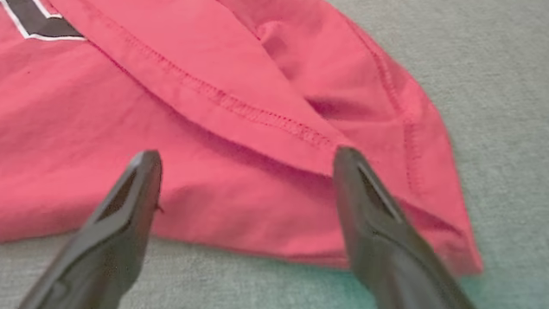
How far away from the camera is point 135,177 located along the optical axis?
9.5cm

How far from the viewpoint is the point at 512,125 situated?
175mm

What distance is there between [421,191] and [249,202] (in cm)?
6.0

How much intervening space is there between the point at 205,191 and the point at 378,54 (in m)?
0.109

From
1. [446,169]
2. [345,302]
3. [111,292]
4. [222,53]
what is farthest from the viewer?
[222,53]

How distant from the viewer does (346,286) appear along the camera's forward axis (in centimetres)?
13.6

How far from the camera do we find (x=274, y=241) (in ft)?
0.455

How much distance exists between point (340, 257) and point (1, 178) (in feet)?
0.429

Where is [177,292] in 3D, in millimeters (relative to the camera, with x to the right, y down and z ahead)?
(-31, 44, 138)

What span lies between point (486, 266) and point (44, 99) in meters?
0.177

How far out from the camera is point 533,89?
7.45 inches

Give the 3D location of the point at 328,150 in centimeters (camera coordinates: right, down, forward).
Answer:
(1.8, -0.2, 14.4)

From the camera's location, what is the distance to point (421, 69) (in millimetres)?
204

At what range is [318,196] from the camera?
14.4 cm

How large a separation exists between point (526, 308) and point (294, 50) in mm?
140

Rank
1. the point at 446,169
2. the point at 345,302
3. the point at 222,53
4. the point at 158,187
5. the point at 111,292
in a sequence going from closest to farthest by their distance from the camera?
the point at 111,292 < the point at 158,187 < the point at 345,302 < the point at 446,169 < the point at 222,53

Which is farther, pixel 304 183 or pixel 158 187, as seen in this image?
pixel 304 183

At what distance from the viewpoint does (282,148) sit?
148mm

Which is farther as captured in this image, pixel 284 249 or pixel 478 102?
pixel 478 102

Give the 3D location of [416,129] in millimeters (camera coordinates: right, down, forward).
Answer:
(55, -10, 170)

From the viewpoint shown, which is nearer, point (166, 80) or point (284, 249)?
point (284, 249)

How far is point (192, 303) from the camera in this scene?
136 millimetres

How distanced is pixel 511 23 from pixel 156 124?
0.625ft
